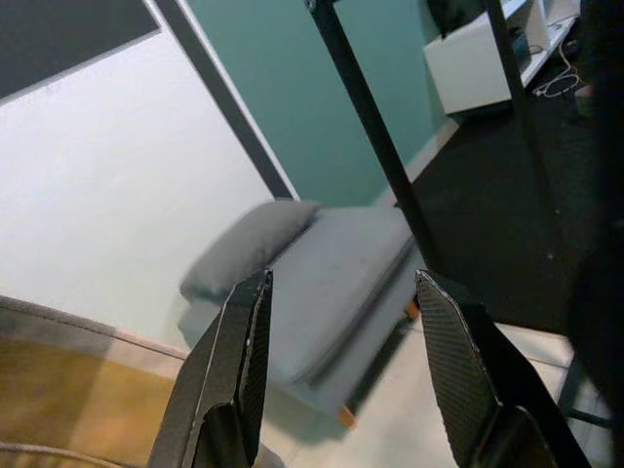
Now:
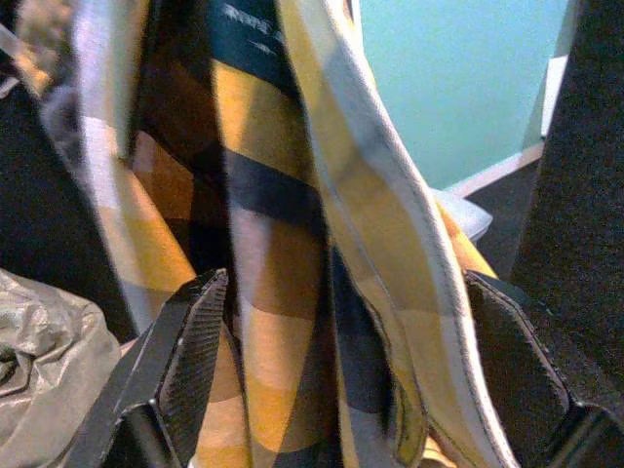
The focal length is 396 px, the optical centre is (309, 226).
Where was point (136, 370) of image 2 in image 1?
on the gripper
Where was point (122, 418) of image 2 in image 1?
on the gripper
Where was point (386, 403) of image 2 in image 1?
out of view
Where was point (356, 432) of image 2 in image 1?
out of view
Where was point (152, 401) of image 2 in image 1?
on the gripper
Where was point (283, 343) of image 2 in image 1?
out of view
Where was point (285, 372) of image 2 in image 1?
out of view
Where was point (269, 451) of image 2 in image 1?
out of view
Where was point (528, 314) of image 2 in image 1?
on the gripper
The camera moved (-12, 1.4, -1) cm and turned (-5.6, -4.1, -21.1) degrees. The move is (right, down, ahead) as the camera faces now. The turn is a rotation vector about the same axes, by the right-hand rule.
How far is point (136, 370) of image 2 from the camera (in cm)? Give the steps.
Match in image 1: it moves with the camera, so can't triangulate
Depth by eye ≈ 7.2 cm
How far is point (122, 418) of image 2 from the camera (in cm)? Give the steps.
Match in image 1: it moves with the camera, so can't triangulate
Depth by eye ≈ 6.4 cm
